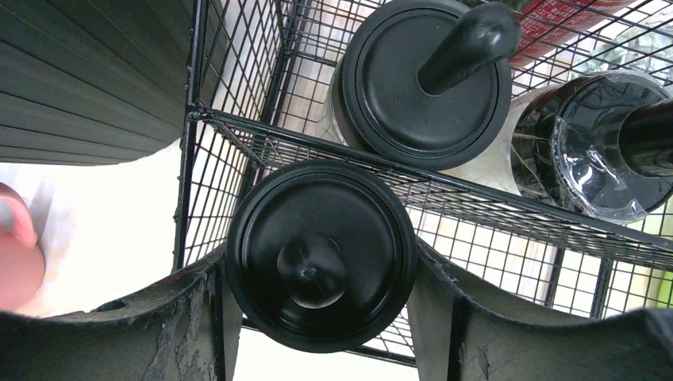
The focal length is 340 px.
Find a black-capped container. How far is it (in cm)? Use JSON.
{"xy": [321, 238], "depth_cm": 9.8}
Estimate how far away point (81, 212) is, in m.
0.243
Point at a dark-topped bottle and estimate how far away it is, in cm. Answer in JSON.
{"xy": [603, 151], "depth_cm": 11.8}
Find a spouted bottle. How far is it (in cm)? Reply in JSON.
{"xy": [428, 79], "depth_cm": 10.7}
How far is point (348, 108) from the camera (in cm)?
11.4
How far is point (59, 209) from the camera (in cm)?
24.2
